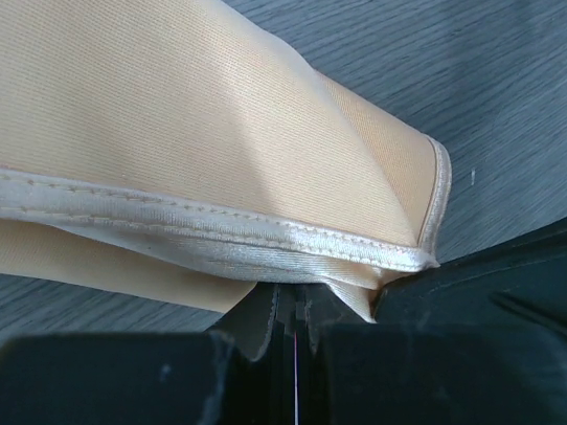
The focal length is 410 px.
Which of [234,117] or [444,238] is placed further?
[444,238]

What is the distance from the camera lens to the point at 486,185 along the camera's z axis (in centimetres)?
20.4

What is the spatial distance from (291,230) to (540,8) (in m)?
0.175

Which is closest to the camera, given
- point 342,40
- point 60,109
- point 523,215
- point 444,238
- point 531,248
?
point 60,109

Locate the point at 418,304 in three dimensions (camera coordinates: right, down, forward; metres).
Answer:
(0.043, 0.029, 0.128)

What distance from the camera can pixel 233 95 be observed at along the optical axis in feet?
0.344

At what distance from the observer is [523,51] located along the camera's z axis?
7.45 inches

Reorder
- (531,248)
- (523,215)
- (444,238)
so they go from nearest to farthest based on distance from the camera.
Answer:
(531,248) → (444,238) → (523,215)

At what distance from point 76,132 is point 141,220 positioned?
0.079 feet

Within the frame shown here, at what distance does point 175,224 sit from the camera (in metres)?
0.097

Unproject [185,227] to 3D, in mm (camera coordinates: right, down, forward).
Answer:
(-23, 4, 98)

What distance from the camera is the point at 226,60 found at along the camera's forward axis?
0.104m

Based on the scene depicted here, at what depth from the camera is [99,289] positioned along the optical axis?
12.7cm

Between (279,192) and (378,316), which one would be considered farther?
(378,316)

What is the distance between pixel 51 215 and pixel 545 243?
0.432ft

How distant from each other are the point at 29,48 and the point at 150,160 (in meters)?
0.035

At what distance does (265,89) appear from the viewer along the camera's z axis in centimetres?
10.9

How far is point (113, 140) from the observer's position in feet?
0.311

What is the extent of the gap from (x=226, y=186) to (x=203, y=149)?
1.1 centimetres

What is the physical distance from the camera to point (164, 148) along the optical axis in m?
0.099

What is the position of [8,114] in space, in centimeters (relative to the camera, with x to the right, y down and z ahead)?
(-6.0, -2.1, 9.1)

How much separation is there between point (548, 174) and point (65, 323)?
24.7 centimetres

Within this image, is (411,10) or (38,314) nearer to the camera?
(38,314)
